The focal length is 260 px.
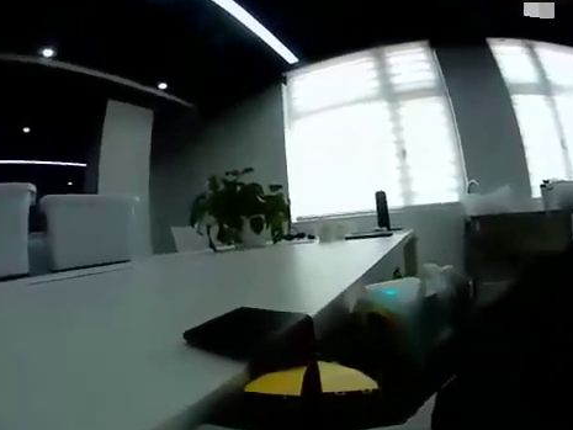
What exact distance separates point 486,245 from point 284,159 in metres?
2.131

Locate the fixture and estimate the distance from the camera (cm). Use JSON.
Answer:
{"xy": [250, 330], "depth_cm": 11.2}

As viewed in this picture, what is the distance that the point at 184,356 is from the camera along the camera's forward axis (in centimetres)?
10.4

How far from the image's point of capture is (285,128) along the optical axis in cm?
280.6

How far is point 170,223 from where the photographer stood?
11.978 feet

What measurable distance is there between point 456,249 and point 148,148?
3704 millimetres

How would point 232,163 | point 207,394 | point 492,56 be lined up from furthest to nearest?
point 232,163 → point 492,56 → point 207,394

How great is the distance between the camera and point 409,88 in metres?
2.209

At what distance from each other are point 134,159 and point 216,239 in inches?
99.65

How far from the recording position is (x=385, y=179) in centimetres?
232.1

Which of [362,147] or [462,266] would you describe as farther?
[362,147]

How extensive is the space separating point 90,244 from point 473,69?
3.214m

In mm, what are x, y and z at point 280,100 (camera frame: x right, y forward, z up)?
(-94, 2857, 1348)

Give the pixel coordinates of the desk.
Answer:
(95,357)

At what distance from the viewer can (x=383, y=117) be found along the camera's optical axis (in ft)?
7.669

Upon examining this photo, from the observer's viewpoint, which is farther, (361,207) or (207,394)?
(361,207)

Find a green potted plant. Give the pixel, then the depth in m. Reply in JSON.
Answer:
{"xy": [240, 207], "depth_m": 0.996}

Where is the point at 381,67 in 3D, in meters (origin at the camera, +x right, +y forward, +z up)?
(0.971, 2.349, 1.623)

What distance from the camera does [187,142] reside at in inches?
139.92

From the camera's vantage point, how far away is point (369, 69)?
241.5 cm
